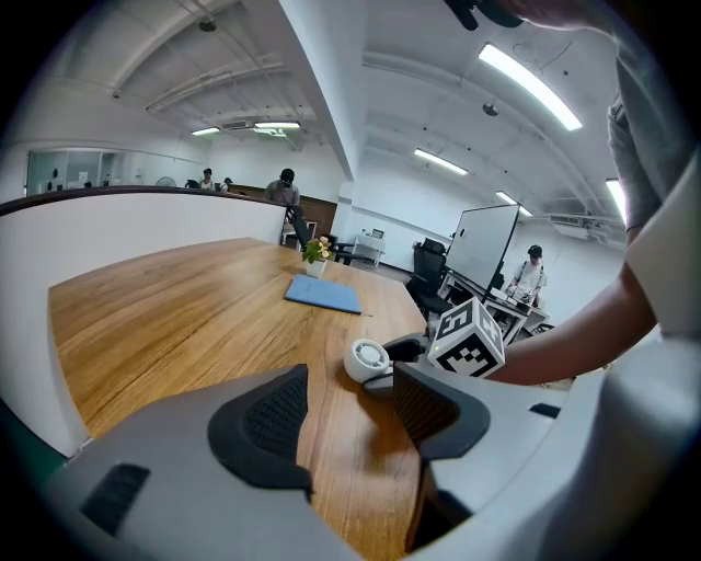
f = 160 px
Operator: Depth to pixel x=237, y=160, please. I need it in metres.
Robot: Pixel x=237, y=160 sits about 4.128 m away.
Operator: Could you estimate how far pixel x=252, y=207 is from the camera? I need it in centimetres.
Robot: Roughly 90.4 cm from the viewpoint.
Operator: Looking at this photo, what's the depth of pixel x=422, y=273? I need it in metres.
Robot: Around 2.059 m.
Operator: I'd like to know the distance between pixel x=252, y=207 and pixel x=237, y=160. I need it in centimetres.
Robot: I'd say 572.8 cm.
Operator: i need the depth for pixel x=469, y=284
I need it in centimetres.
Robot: About 168.5 cm from the camera.
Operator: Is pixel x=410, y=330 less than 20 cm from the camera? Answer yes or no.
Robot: no
